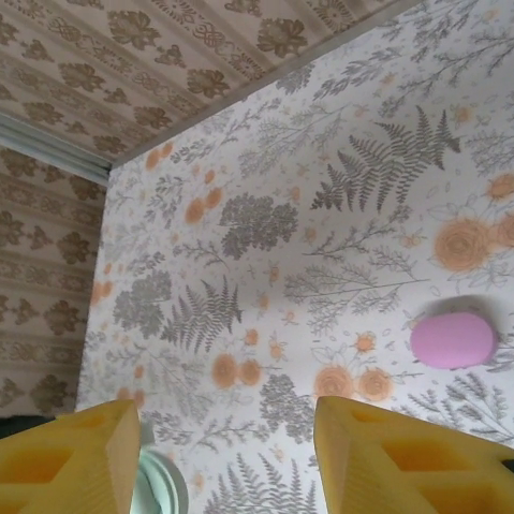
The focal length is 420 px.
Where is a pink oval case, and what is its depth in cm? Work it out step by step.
Pixel: (453, 340)
Edge pixels: (450, 313), (455, 367)
Apparent size = √((455 - 450)² + (367 - 313)²) = 54 px
True size ≈ 4.0 cm
Depth = focal length × true size / apparent size = 420 × 4.0 / 54 = 31.1 cm
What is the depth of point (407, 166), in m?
0.402
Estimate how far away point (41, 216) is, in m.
0.816
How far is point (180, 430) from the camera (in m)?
0.534
